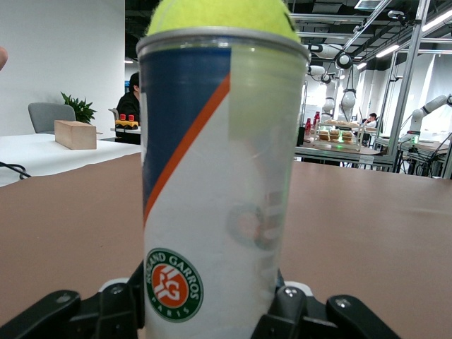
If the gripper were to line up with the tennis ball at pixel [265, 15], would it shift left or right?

Right.

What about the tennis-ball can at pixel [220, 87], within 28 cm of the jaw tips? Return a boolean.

True

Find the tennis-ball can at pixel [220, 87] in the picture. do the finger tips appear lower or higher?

Lower.

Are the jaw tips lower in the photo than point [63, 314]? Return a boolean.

False.

